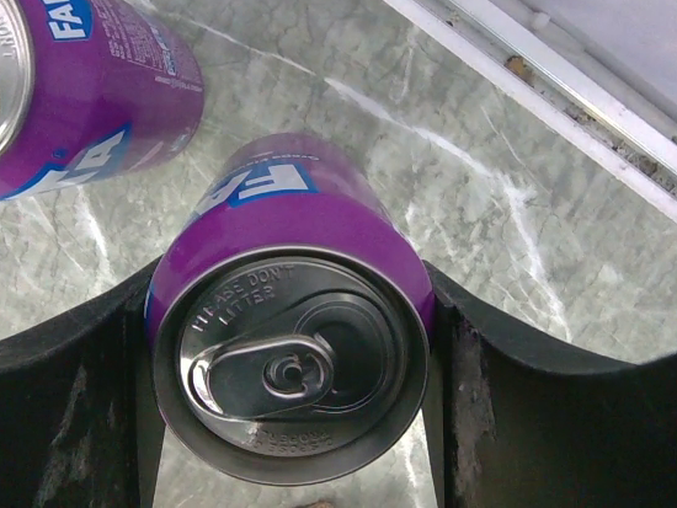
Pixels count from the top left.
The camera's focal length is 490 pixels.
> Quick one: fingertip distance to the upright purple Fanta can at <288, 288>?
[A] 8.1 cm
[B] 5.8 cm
B
